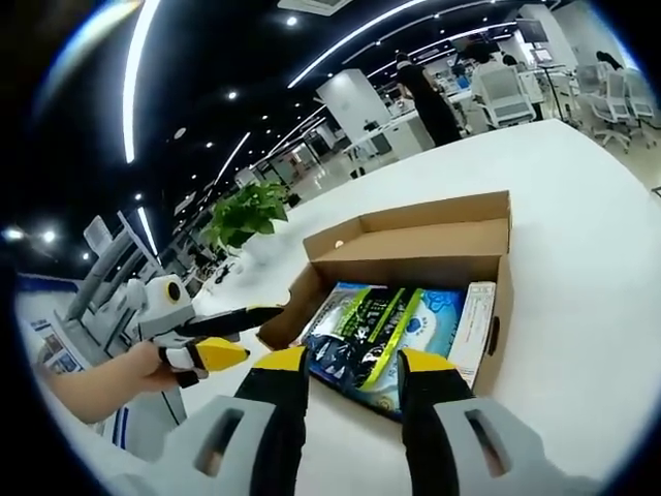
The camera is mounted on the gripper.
distance from the spot at pixel (499, 226) to the spot at pixel (321, 271) (centimeters) = 28
distance from the spot at pixel (378, 212) to the spot at pixel (439, 85) (centimeters) = 253
distance from the spot at pixel (315, 258) to the spot at pixel (345, 166) (centimeters) = 491
measured depth of the spot at pixel (470, 246) (centimeters) = 20
the spot at pixel (439, 85) depth (from camera) (centimeters) = 179
